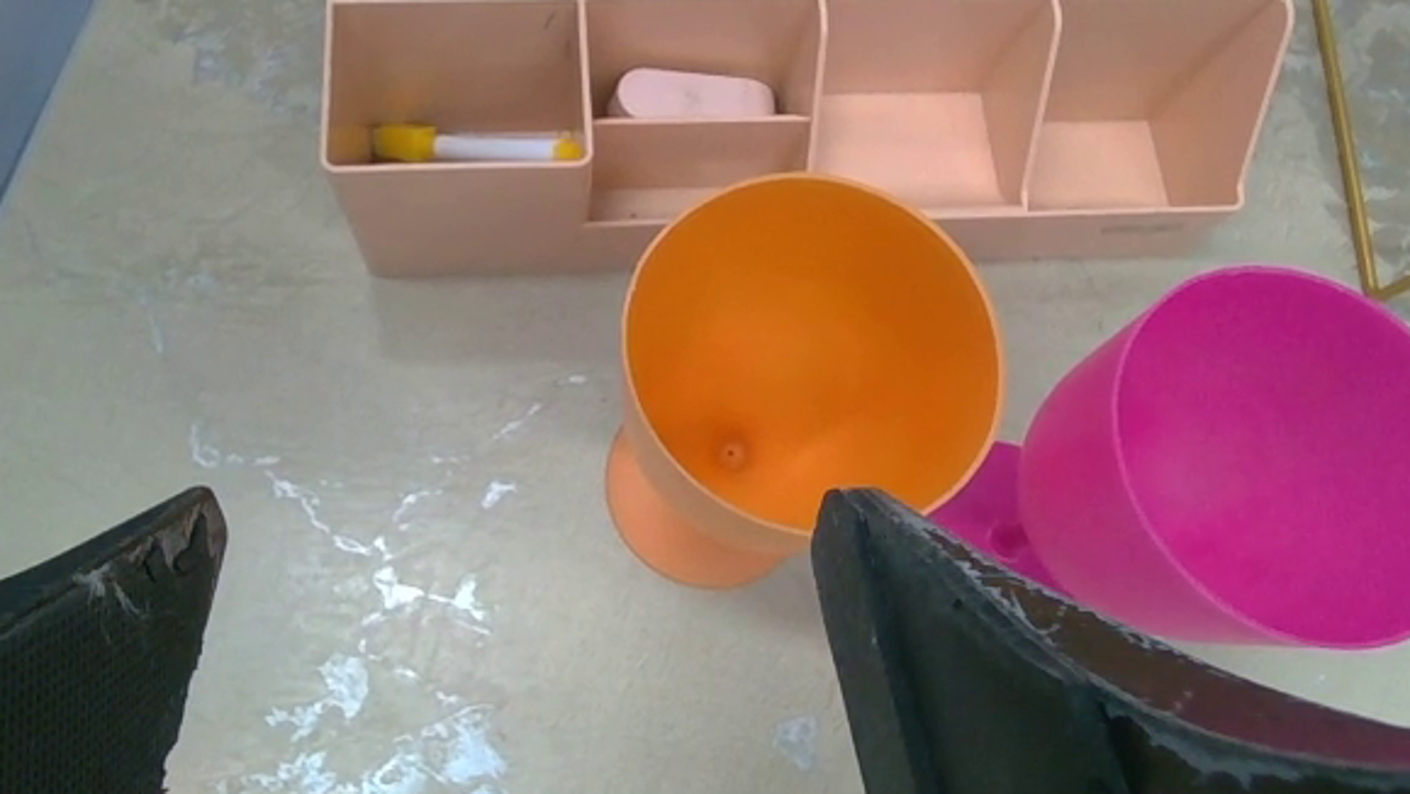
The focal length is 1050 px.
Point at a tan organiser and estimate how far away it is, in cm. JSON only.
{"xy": [1033, 93], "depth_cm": 36.6}
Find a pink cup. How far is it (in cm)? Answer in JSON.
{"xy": [1257, 488], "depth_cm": 27.4}
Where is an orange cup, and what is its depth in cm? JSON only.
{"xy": [812, 337], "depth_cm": 29.1}
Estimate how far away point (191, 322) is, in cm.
39.7
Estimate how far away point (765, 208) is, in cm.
24.6
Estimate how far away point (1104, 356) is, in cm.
23.6
